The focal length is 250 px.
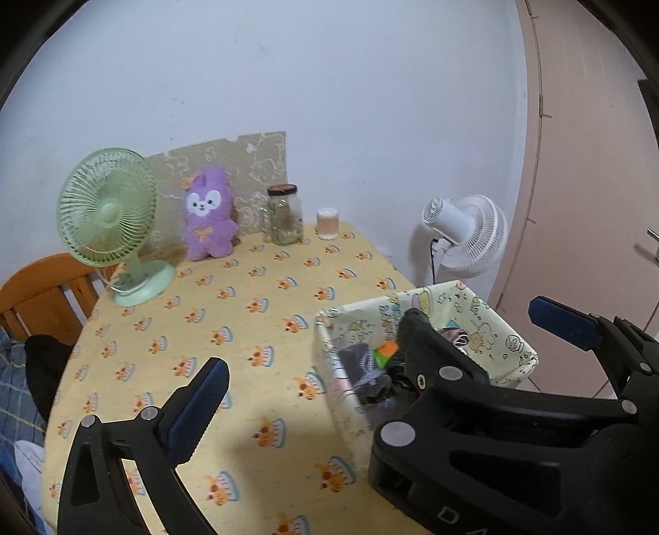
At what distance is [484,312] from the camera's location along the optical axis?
10.05 inches

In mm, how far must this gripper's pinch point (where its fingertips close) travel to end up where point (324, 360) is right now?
103

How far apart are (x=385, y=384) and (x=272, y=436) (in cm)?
13.7

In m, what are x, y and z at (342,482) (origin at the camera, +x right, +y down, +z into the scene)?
(0.010, 0.189, 0.193)

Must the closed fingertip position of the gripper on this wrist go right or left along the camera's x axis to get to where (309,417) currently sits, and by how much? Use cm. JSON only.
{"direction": "left", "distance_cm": 2.5}

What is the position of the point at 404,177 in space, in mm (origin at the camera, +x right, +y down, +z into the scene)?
(236, -357, 747)

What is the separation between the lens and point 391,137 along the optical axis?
0.658 m

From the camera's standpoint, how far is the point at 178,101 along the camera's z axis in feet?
1.353

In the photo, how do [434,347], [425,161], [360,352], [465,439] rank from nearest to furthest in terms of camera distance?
1. [465,439]
2. [434,347]
3. [360,352]
4. [425,161]

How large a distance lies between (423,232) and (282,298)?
66.4cm

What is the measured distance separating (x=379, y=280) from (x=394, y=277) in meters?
0.035

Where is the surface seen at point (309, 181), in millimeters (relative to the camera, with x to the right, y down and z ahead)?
(-63, -297, 663)

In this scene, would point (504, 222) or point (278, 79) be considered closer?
point (278, 79)

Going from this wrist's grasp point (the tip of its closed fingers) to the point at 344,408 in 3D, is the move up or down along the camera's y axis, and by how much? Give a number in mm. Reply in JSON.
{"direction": "down", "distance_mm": 56}

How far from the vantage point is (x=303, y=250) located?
592mm

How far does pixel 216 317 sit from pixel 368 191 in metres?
0.576

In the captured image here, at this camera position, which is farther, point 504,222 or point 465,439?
point 504,222

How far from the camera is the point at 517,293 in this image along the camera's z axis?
1.033m

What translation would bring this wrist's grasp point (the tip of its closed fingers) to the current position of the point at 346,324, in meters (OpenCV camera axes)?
(0.016, 0.004, 0.138)

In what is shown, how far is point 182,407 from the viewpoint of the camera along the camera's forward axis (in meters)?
0.071

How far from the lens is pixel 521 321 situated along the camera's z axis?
3.357ft

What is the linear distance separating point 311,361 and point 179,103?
66.5cm

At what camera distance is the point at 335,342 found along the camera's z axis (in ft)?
0.908

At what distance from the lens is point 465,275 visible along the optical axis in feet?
2.368

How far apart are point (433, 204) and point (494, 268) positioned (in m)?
0.706

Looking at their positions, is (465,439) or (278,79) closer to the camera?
(465,439)

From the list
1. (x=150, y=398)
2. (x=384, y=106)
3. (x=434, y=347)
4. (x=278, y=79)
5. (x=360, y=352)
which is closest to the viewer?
(x=434, y=347)
